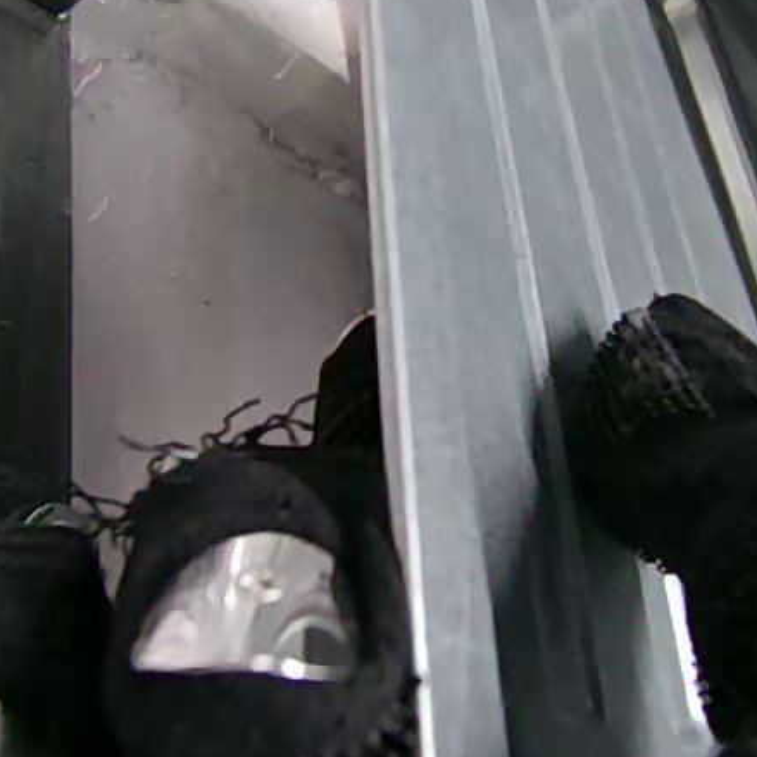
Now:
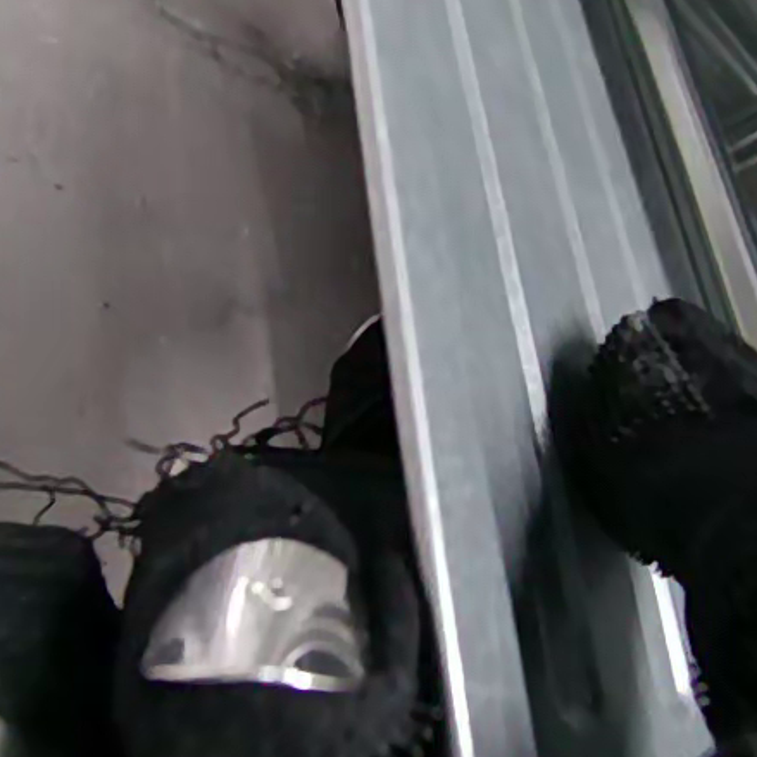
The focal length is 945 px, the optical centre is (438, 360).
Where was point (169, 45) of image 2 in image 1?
[280, 171]
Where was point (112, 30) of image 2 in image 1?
[238, 160]
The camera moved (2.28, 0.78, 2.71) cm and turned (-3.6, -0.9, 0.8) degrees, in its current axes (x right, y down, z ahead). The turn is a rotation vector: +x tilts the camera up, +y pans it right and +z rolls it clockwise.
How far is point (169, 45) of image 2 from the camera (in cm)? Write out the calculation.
In image 1: (280, 171)
Lens distortion: small
Corrected for the turn = (280, 171) rotated by (3.6, 0.9, -0.8) degrees = (290, 111)
Parallax in x = 290 - 169 = 121 px
Pixels from centre = 290 - 438 = -148 px
Depth = (focal length * move right - pixels from centre * move ahead) / parallax = (945 * 2.28 - (-148) * 2.71) / 121 = (2154.6 - (-401.08)) / 121 = 2555.68 / 121 = 21.1 cm
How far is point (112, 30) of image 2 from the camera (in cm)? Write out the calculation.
In image 1: (238, 160)
Lens distortion: small
Corrected for the turn = (238, 160) rotated by (3.6, 0.9, -0.8) degrees = (247, 101)
Parallax in x = 247 - 112 = 135 px
Pixels from centre = 247 - 438 = -191 px
Depth = (focal length * move right - pixels from centre * move ahead) / parallax = (945 * 2.28 - (-191) * 2.71) / 135 = (2154.6 - (-517.61)) / 135 = 2672.21 / 135 = 19.8 cm
